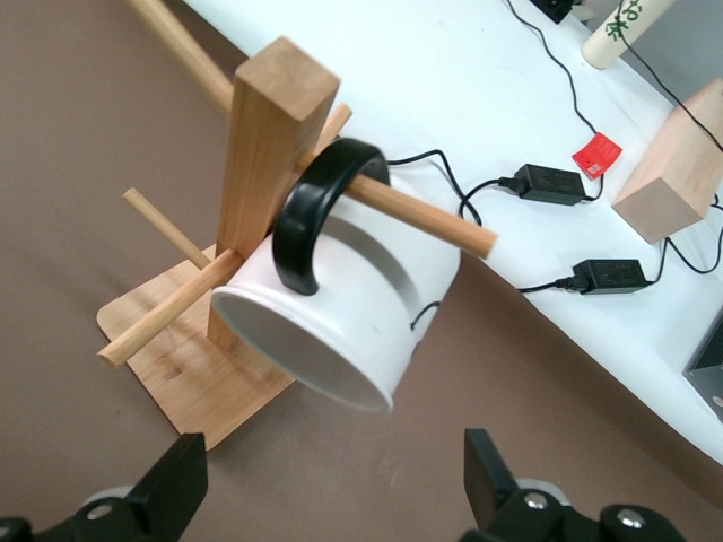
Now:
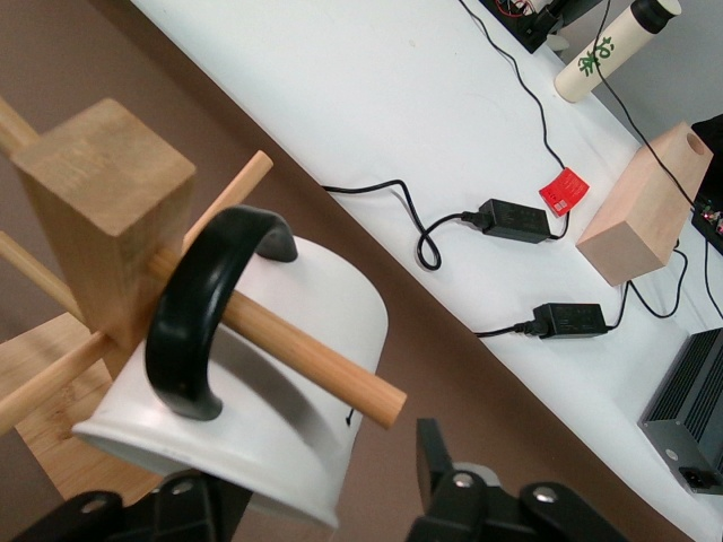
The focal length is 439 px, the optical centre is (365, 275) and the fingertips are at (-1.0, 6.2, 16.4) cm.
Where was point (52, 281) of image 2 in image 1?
[175, 233]
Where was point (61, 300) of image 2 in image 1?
[182, 247]
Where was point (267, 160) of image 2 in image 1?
[347, 111]
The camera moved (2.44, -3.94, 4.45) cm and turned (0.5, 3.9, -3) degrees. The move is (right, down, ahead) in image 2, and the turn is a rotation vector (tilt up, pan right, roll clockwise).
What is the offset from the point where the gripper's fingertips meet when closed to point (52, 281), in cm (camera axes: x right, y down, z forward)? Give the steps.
Same point in image 1: (175, 233)
Lens distortion: small
With the camera's turn undone = (175, 233) rotated by (-0.5, -3.9, 3) degrees = (141, 225)
Shift in x = 141 - 52 = 89 px
Pixels from centre = 141 - 365 = -224 px
Depth = (focal length * move right - pixels from centre * move ahead) / shift = (439 * 2.44 - (-224) * 4.45) / 89 = (1071.16 - (-996.8)) / 89 = 2067.96 / 89 = 23.2 cm
Right of the camera ~ -16.7 cm
Down from the camera ~ 0.3 cm
From the fingertips = (right, down, depth) - fingertips = (-16.7, 0.3, 23.2) - (-1.0, 6.2, 16.4) = (-15.7, -5.9, 6.8) cm
Would the fingertips close on that exact spot? no
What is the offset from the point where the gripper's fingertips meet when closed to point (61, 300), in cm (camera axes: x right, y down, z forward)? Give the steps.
Same point in image 1: (182, 247)
Lens distortion: small
With the camera's turn undone = (182, 247) rotated by (-0.5, -3.9, 3) degrees = (148, 239)
Shift in x = 148 - 61 = 87 px
Pixels from centre = 148 - 365 = -217 px
Depth = (focal length * move right - pixels from centre * move ahead) / shift = (439 * 2.44 - (-217) * 4.45) / 87 = (1071.16 - (-965.65)) / 87 = 2036.81 / 87 = 23.4 cm
Right of the camera ~ -16.4 cm
Down from the camera ~ 1.3 cm
From the fingertips = (right, down, depth) - fingertips = (-16.4, 1.3, 23.4) - (-1.0, 6.2, 16.4) = (-15.4, -4.9, 7.0) cm
Would the fingertips close on that exact spot? no
